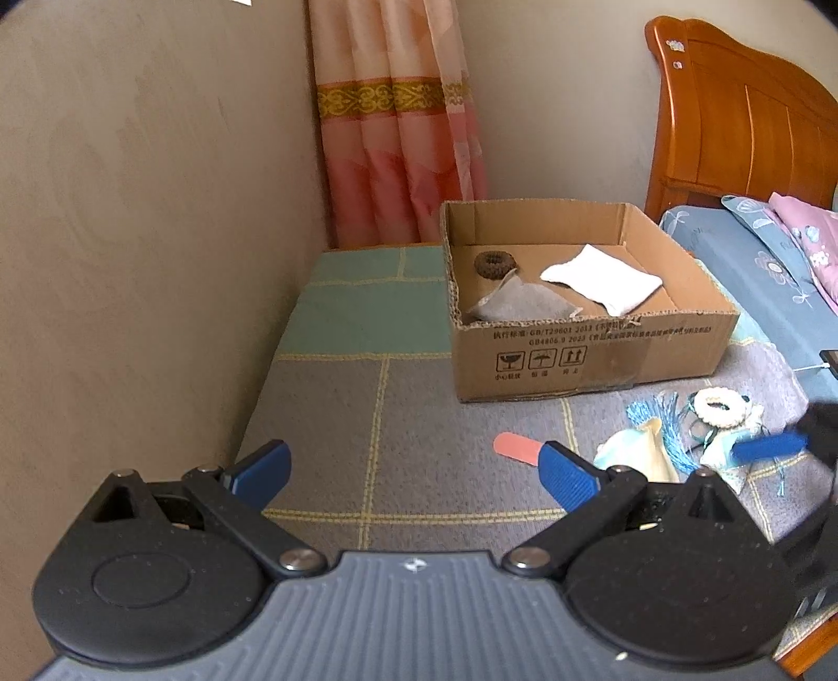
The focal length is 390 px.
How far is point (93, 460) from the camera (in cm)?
14.4
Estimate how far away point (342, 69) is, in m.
0.55
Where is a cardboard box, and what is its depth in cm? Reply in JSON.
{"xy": [679, 332], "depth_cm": 25.5}
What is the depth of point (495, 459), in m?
0.26
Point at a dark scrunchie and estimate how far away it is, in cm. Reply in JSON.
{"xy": [490, 263], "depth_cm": 40.7}
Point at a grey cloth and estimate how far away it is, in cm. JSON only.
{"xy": [516, 301], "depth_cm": 33.5}
